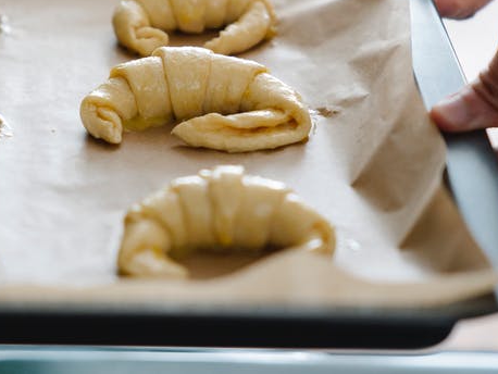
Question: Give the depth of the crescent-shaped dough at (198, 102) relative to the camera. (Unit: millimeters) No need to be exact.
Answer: ~1007 mm.

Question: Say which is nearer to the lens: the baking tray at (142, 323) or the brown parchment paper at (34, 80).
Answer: The baking tray.

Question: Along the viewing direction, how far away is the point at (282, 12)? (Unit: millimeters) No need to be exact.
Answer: ~1113 mm.

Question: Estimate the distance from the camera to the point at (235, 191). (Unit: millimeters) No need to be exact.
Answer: ~873 mm.

